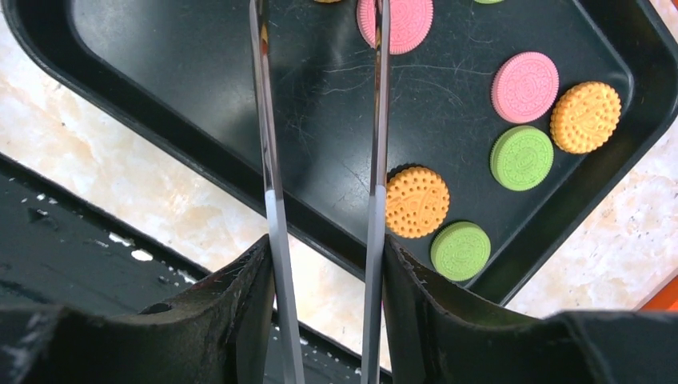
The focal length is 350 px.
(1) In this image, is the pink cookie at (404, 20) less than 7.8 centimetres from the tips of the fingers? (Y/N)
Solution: N
